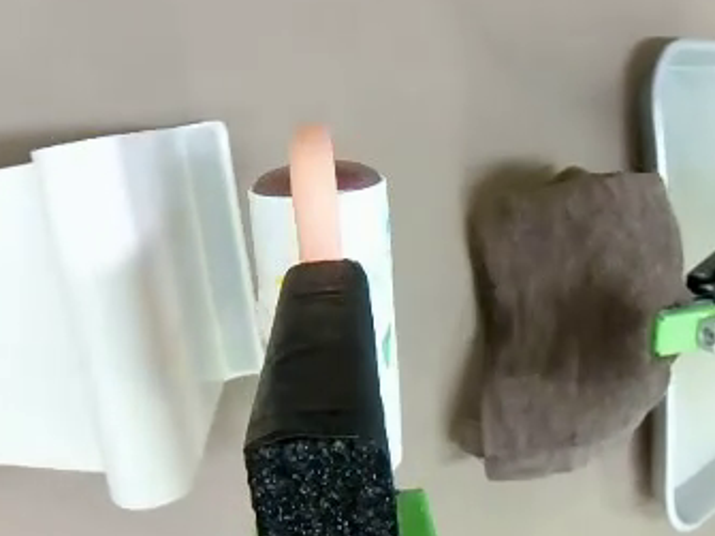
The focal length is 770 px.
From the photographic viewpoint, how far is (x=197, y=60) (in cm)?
31.0

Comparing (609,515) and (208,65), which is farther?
(609,515)

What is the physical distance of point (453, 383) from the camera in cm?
41.0

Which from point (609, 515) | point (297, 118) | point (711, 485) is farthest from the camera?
point (711, 485)

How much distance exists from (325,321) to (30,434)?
15.3 centimetres

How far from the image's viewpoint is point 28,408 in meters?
0.237

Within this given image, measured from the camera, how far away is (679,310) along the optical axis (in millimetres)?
347

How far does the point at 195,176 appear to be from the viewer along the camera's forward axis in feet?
1.018

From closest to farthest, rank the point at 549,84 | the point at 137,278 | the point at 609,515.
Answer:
the point at 137,278, the point at 549,84, the point at 609,515

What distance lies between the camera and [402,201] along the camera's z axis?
14.90 inches

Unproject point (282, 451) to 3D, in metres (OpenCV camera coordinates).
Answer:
(-0.010, 0.025, 0.101)

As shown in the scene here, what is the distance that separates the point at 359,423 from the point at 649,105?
0.433 meters

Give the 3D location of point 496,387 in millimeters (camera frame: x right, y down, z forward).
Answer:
(73, 62, 396)

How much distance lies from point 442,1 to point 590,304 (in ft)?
0.571

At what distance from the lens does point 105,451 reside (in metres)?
0.213

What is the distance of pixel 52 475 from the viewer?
0.935 ft

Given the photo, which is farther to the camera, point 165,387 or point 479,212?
point 479,212

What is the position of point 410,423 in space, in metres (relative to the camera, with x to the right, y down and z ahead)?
(0.028, 0.081, 0.394)

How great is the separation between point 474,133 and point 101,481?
256mm

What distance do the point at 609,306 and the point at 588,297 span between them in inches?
0.50

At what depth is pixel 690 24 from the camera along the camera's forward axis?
531 millimetres

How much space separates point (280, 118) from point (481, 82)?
0.417 ft
